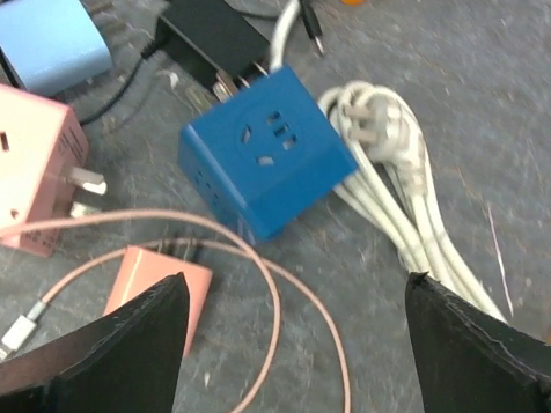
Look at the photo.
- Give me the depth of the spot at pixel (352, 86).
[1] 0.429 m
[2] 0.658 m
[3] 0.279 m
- 3
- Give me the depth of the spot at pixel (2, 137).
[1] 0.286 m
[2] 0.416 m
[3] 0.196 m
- 3
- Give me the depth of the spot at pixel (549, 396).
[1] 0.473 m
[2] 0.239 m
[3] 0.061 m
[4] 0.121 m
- 3
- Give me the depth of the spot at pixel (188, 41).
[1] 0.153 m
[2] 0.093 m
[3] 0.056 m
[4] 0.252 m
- 4
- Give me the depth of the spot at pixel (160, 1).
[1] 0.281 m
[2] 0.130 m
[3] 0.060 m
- 1
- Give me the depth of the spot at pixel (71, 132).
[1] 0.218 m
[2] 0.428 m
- 1
